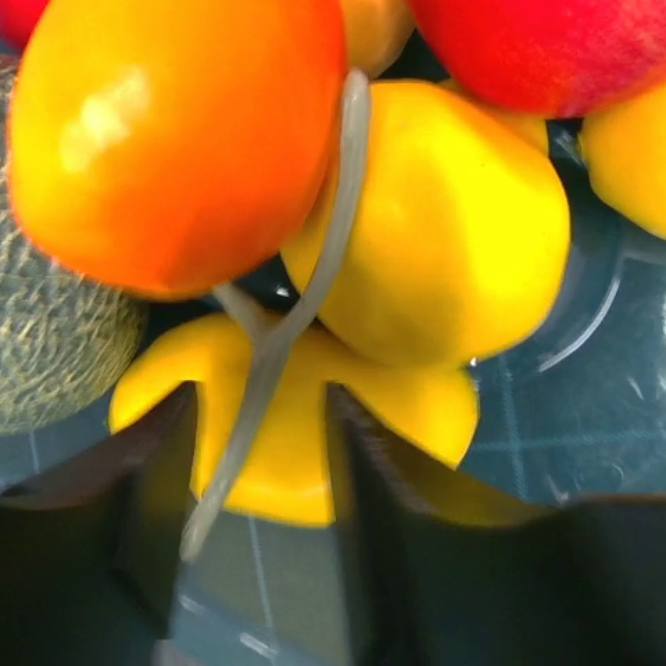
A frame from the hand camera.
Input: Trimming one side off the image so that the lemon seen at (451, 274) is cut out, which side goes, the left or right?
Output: right
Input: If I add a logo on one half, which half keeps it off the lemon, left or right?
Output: left
